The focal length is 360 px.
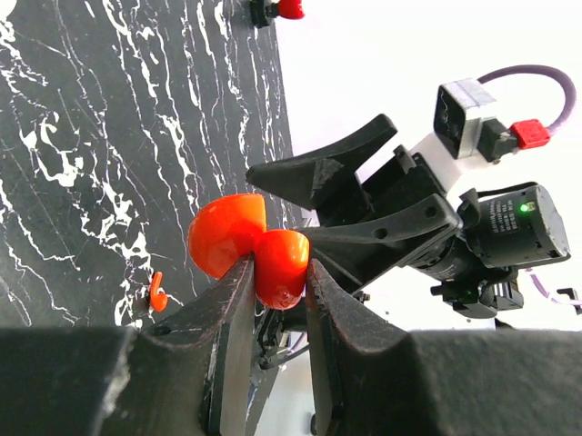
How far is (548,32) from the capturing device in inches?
22.34

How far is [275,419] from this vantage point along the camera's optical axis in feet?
1.985

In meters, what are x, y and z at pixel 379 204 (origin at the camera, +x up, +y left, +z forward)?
(0.012, -0.071, 0.267)

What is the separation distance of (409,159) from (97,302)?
0.248 m

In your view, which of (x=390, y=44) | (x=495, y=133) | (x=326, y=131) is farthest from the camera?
(x=326, y=131)

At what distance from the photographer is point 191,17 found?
0.367 meters

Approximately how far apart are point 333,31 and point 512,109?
350 mm

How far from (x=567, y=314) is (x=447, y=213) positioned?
36.3 centimetres

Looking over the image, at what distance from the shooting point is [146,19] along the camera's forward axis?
30.0 centimetres

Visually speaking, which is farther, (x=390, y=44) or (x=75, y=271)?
(x=390, y=44)

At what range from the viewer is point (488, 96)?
221 millimetres

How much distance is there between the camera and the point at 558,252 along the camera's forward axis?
26.1 centimetres

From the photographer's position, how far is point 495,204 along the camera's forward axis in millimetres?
277

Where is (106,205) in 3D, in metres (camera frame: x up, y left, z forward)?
(0.011, 0.128, 0.255)

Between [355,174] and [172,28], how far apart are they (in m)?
0.222

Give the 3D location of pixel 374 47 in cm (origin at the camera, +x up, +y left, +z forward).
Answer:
(31.4, -16.3, 64.4)

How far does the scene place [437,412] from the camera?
3.3cm

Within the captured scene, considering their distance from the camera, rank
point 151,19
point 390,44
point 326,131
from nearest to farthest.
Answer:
point 151,19
point 390,44
point 326,131

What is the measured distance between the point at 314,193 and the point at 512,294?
22.9cm

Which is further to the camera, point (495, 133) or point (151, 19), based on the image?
point (151, 19)

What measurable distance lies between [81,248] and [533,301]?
1.424 ft

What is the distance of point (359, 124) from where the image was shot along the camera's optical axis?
2.332ft

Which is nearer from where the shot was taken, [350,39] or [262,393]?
[262,393]
